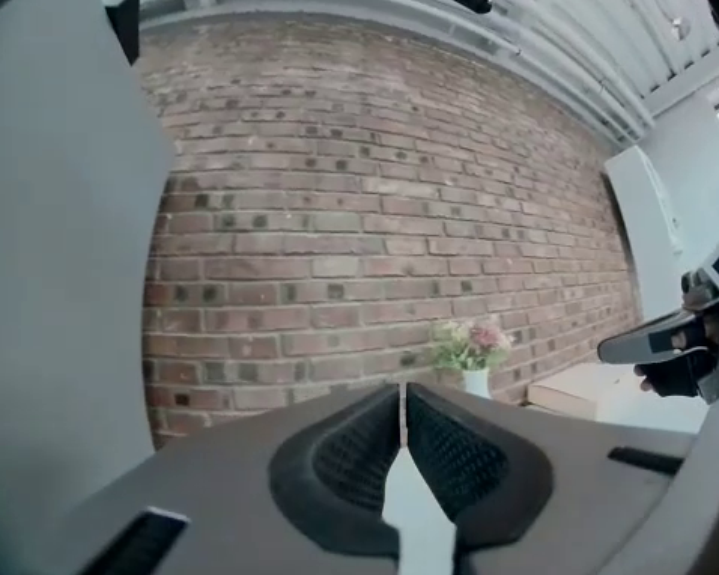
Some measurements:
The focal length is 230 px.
The estimated depth of the surface at (554, 253) from the camera is 71.3cm.
Comparing how far the surface at (468, 101) and the surface at (497, 398) are from the camera, the nearer is the surface at (497, 398).
Looking at the surface at (271, 98) and the surface at (242, 371), the camera sits closer to the surface at (242, 371).
Compared with the surface at (459, 256), the surface at (603, 228) is farther from the lens by 21.2cm.
The direct distance between the surface at (554, 253) and the surface at (271, 98) works out to 121.4cm.
